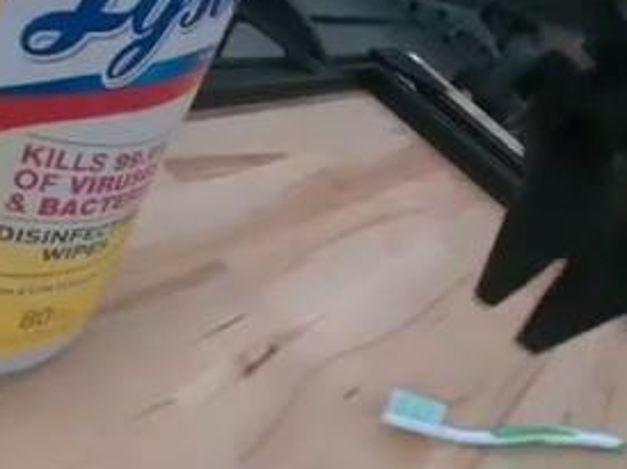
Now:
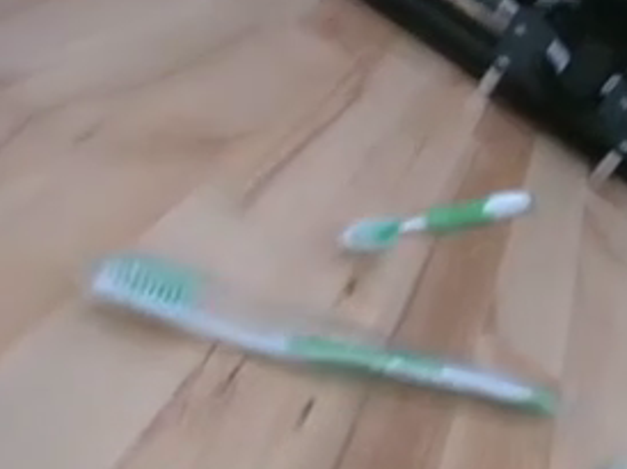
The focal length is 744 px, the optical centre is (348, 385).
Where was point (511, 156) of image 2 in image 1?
out of view
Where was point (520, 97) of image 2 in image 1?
out of view
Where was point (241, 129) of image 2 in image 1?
[464, 386]
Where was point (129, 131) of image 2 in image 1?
[380, 389]
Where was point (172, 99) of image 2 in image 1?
[410, 354]
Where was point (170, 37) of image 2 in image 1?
[405, 287]
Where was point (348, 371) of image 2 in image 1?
out of view
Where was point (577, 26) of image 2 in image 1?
out of view
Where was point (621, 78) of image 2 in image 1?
out of view
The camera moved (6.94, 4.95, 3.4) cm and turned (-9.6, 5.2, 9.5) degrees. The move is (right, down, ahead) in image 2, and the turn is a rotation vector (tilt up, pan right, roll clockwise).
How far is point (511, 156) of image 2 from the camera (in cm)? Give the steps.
In image 1: out of view, so can't triangulate
Depth ≈ 49.2 cm
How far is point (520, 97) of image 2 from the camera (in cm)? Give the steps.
In image 1: out of view, so can't triangulate
Depth ≈ 55.2 cm
